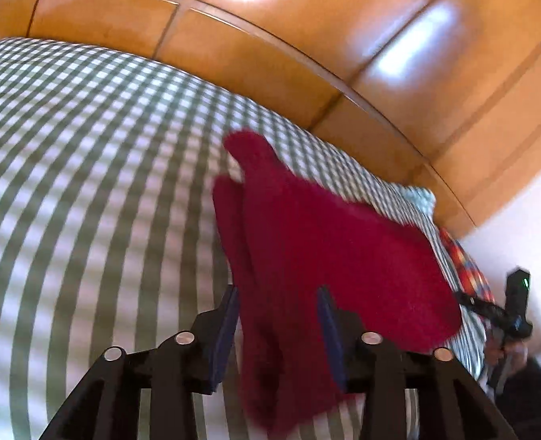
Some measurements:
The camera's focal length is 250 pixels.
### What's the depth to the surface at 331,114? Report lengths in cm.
Around 52.7 cm.

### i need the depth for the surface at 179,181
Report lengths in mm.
That's 191 mm.

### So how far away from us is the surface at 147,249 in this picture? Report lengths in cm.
14.1 cm, roughly.

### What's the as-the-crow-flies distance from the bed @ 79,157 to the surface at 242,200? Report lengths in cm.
Approximately 14.8 cm.

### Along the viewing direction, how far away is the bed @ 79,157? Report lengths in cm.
The bed @ 79,157 sits about 14.4 cm away.

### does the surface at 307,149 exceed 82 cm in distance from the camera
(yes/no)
no

